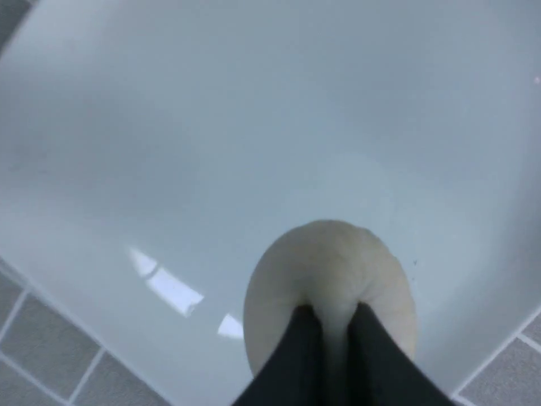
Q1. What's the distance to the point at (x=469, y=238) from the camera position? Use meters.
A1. About 0.221 m.

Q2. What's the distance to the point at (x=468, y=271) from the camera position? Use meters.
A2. About 0.222 m.

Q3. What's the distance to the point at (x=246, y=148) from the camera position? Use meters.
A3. About 0.238 m.

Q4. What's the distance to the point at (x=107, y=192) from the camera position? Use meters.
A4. About 0.254 m.

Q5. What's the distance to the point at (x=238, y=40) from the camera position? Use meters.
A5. About 0.233 m.

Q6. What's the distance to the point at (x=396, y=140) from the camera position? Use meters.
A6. About 0.223 m.

